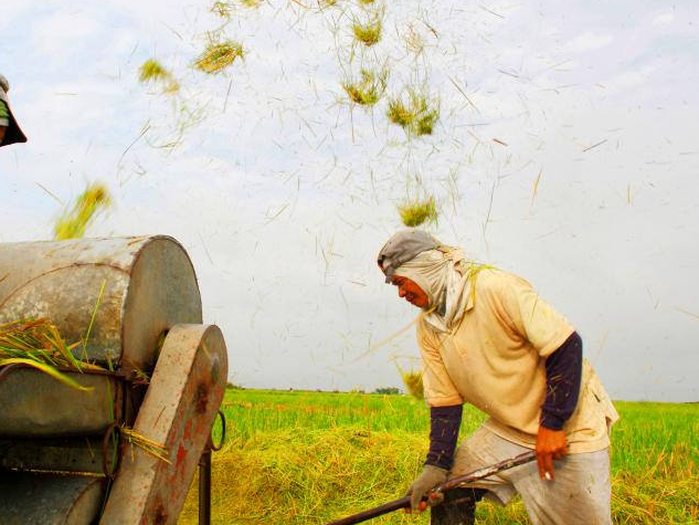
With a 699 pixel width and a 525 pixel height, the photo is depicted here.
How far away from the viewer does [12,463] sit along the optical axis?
242 cm

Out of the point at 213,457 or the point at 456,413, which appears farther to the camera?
the point at 213,457

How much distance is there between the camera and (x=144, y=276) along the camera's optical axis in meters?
2.60

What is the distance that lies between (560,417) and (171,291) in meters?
1.69

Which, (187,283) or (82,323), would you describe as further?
(187,283)

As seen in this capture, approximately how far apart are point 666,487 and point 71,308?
366cm

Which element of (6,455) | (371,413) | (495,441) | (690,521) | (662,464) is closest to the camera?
(6,455)

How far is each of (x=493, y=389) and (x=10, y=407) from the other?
2164mm

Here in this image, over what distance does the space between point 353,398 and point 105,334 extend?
1596 cm

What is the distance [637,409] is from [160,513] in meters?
15.3

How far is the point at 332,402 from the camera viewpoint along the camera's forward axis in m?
15.2

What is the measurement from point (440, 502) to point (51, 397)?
5.90ft

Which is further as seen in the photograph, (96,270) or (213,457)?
(213,457)

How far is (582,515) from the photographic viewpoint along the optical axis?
10.4 feet

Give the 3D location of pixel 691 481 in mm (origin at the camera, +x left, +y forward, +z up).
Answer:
(-2065, 4599, -1330)

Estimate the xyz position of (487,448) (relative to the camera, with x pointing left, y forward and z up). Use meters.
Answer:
(-0.64, 3.46, -0.87)

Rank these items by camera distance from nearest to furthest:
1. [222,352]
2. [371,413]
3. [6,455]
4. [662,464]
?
[6,455] < [222,352] < [662,464] < [371,413]

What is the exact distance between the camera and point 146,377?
2585mm

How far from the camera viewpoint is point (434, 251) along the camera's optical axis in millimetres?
3323

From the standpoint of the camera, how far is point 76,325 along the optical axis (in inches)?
97.7

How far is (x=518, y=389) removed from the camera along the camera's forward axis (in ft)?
10.8

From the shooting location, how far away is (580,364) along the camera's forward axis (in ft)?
10.2

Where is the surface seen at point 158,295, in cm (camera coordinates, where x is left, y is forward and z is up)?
(74, 272, -13)
